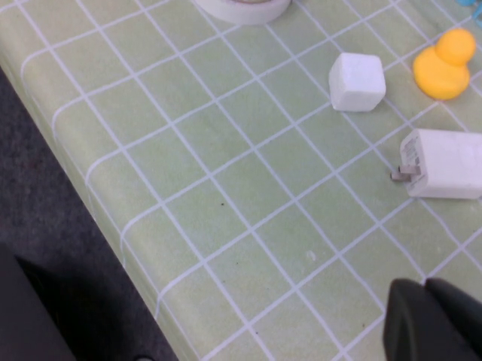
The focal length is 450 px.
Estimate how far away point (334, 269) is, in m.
0.307
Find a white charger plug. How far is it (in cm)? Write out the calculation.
Position in the image: (444, 163)
Endpoints: (436, 197), (438, 130)
Apparent size = sqrt((438 - 436)**2 + (197 - 130)**2) = 67 px
Actual size ~ 4.8 cm
Depth = focal length * actual size / apparent size = 450 * 4.8 / 67 = 32.2 cm
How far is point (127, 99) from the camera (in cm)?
33.0
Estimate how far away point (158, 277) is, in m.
0.287
